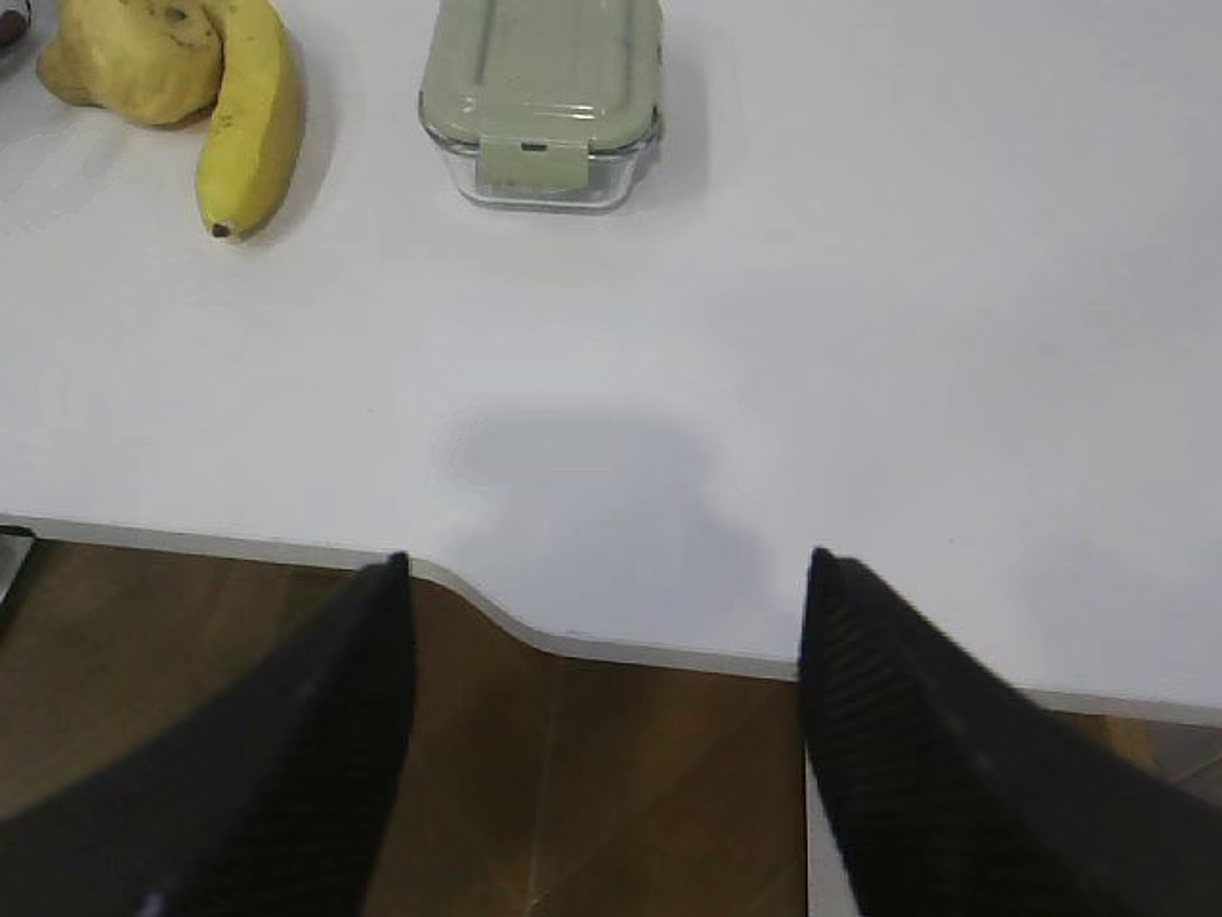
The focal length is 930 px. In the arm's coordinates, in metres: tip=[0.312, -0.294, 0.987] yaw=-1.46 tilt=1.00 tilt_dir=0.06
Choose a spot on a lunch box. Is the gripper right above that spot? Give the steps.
Lunch box: pixel (545, 96)
Spot straight below the gripper: (546, 859)
Offset right in the image ≈ -0.008 m
Offset up in the image ≈ 0.279 m
Image right, in the arm's axes = (cos(yaw), sin(yaw)) = (cos(-1.46), sin(-1.46)) = (0.111, -0.994)
Image up, in the arm's axes = (-sin(yaw), cos(yaw)) = (0.994, 0.111)
Move = offset right × image right + offset up × image up = -0.008 × (0.111, -0.994) + 0.279 × (0.994, 0.111) = (0.276, 0.039) m
Goal = tip + move = (0.312, -0.294) + (0.276, 0.039) = (0.588, -0.255) m
Length of the move = √(0.276² + 0.039²) = 0.279 m
Lined up (within 0.02 m)? 0.279 ≥ 0.02, so no
